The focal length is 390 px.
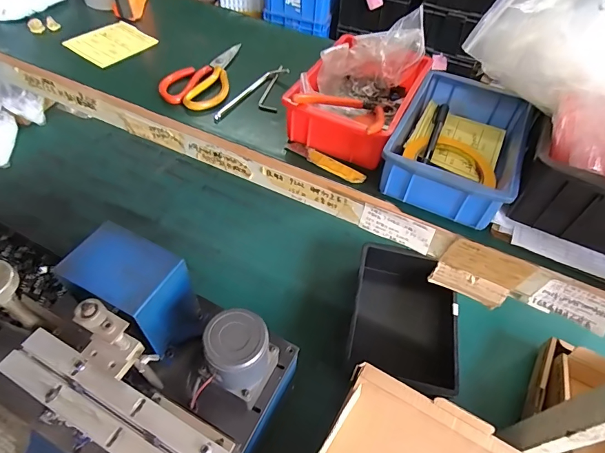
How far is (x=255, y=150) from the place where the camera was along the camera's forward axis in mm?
485

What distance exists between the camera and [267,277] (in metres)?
0.864

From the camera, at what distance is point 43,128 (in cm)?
116.4

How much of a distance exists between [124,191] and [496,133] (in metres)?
0.858

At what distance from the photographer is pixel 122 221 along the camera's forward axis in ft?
3.078

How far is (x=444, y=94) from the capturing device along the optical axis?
20.04 inches

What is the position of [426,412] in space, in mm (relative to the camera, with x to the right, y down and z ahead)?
(190, 286, 596)

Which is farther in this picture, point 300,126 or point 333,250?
point 333,250

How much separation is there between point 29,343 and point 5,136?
930mm

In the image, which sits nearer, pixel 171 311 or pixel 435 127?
pixel 435 127

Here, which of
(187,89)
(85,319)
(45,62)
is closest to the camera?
(85,319)

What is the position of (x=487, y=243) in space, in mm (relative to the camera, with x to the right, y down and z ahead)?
(192, 18, 404)

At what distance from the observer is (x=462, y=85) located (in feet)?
1.628

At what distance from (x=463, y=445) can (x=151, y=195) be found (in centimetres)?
86.1

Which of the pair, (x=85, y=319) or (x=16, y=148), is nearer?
(x=85, y=319)

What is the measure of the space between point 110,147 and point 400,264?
2.928 feet

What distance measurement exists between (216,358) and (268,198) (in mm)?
604

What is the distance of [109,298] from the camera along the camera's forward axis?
45.1 cm

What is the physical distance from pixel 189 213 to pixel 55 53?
1.447 ft

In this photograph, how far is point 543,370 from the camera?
733mm

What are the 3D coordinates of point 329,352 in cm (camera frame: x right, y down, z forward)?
(5.1, 24.3, 74.7)

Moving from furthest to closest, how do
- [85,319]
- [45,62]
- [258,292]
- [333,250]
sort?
[333,250], [258,292], [45,62], [85,319]

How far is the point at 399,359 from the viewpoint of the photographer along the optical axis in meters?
0.868
